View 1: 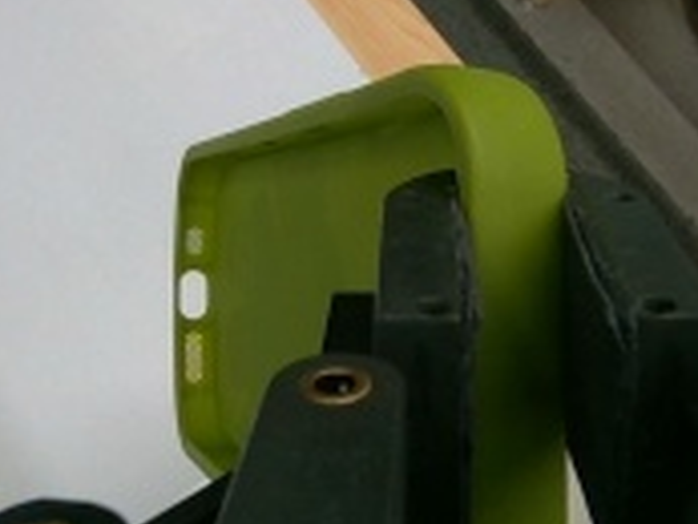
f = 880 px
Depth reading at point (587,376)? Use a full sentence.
Point (587,376) lies at roughly 8.4 cm from the camera.

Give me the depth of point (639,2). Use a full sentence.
Point (639,2) is at a depth of 183.4 cm.

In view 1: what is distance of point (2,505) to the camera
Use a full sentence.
By my estimate, point (2,505) is 34.5 cm from the camera.

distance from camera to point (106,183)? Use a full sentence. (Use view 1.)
Point (106,183) has a depth from the camera of 42.7 cm.

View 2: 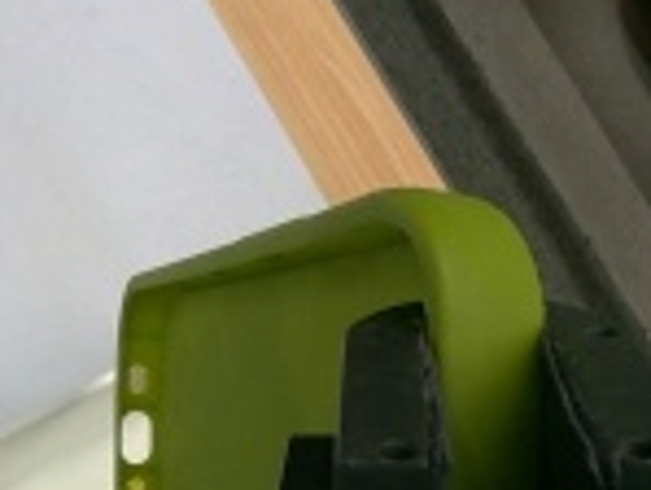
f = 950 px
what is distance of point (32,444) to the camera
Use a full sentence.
In this image, the depth of point (32,444) is roughly 33.3 cm.

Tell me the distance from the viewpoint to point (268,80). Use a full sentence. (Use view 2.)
The camera's distance to point (268,80) comes out to 49.4 cm.

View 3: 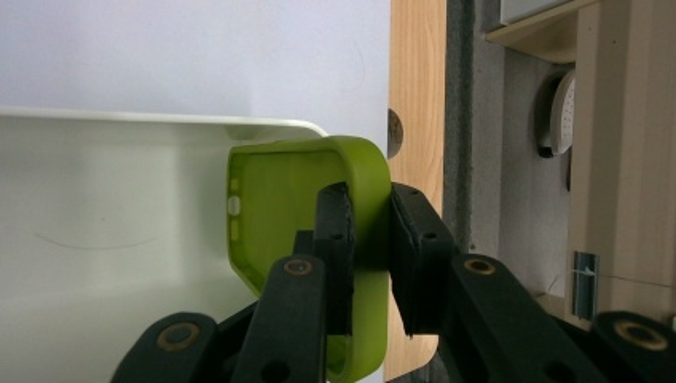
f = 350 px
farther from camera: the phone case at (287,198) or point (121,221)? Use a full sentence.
Between the phone case at (287,198) and point (121,221), the greater distance from the camera belongs to point (121,221).

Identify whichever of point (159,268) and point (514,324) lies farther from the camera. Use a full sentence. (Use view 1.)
From the camera's viewpoint, the farther of point (159,268) and point (514,324) is point (159,268).

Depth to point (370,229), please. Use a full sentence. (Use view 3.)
Point (370,229) lies at roughly 9.4 cm from the camera.

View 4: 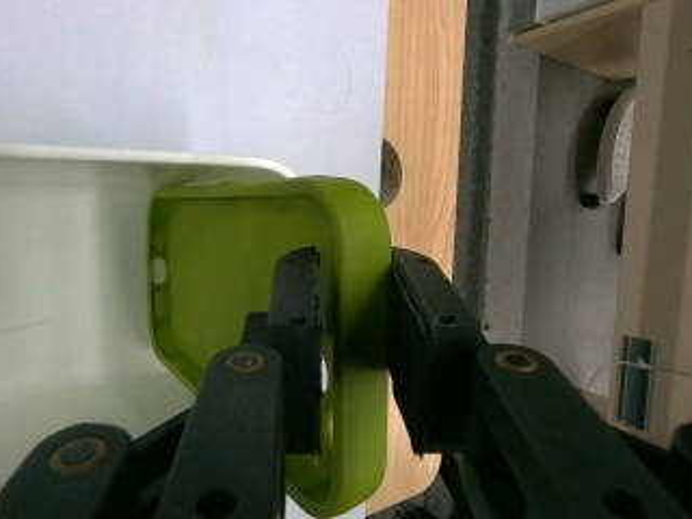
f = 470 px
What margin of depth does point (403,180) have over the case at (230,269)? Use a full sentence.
How much farther point (403,180) is than the case at (230,269) from the camera: 17.0 cm.

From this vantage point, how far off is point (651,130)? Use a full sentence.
In this image, the depth of point (651,130) is roughly 113.5 cm.

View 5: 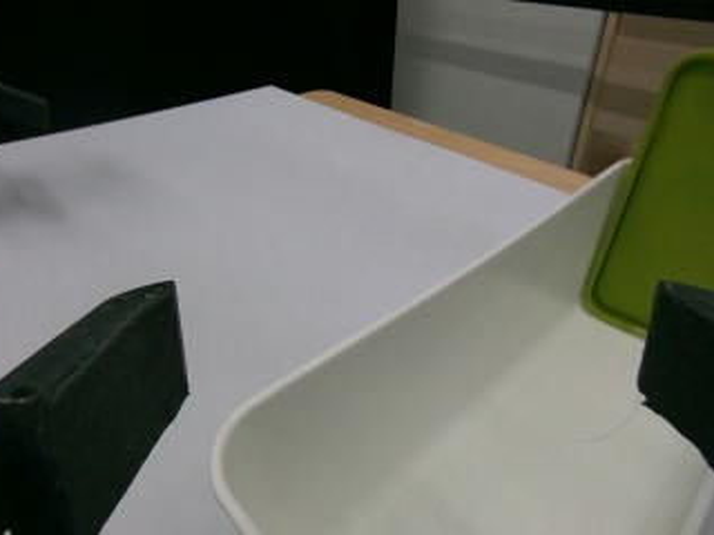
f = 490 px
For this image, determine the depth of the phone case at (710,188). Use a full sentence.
The range from the camera to the phone case at (710,188) is 24.0 cm.

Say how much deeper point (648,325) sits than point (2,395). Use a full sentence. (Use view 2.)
Relative to the camera, point (648,325) is deeper than point (2,395) by 118.4 cm.

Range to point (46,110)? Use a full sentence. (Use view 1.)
Point (46,110) appears at a camera distance of 43.5 cm.

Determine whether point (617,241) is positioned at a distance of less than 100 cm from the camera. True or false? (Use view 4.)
False

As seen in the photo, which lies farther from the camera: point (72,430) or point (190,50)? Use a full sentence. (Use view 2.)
From the camera's viewpoint, the farther of point (72,430) and point (190,50) is point (190,50).

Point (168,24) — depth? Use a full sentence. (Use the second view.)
The estimated depth of point (168,24) from the camera is 45.2 cm.

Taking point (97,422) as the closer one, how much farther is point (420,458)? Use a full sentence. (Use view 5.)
With point (97,422) set to zero depth, point (420,458) sits at 15.1 cm.

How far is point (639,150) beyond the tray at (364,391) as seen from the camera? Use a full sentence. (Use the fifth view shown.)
Behind the tray at (364,391), at a greater camera distance, sits point (639,150), by 8.4 cm.

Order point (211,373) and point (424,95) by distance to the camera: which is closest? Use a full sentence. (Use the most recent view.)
Looking at point (211,373) and point (424,95), the camera sits closer to point (211,373).

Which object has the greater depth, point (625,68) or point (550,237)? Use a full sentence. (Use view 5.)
Between point (625,68) and point (550,237), the object deeper in the scene is point (625,68).

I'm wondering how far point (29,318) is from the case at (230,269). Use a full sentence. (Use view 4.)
A straight line from the case at (230,269) to point (29,318) would be 9.3 cm long.

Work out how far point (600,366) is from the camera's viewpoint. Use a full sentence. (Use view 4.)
Point (600,366) appears at a camera distance of 189.0 cm.

